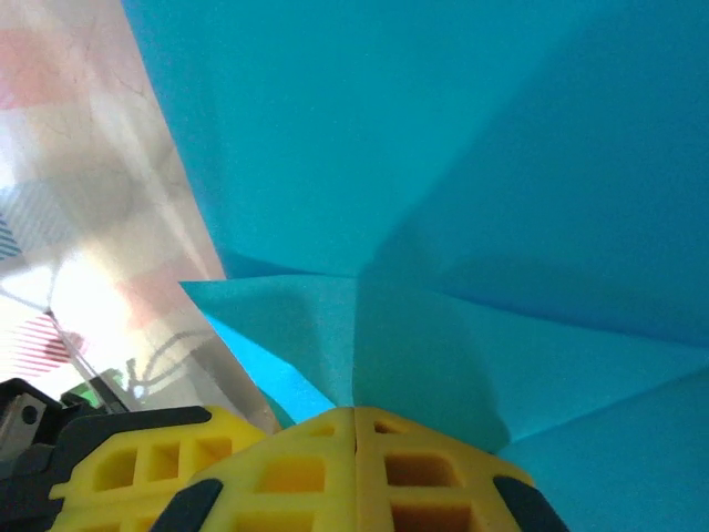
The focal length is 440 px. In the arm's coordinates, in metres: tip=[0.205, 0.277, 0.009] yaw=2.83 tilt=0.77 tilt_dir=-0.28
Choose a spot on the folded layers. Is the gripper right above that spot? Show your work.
Folded layers: at (443, 133)
Going straight down, the gripper lands at: (358, 429)
Error right in the picture: about 0.018 m
Error up in the picture: about 0.065 m
Picture right, in the arm's axes = (cos(yaw), sin(yaw)) = (cos(2.83), sin(2.83)) = (-0.952, 0.307)
Picture up, in the arm's axes = (-sin(yaw), cos(yaw)) = (-0.307, -0.952)
Move = error right * picture right + error up * picture up = 0.018 * (-0.952, 0.307) + 0.065 * (-0.307, -0.952) = (-0.037, -0.056) m
Target = tip + move = (0.205, 0.277) + (-0.037, -0.056) = (0.168, 0.221) m
Length of the move = sqrt((-0.037)^2 + (-0.056)^2) = 0.067 m
Lined up (within 0.02 m)? 0.067 >= 0.02, so no
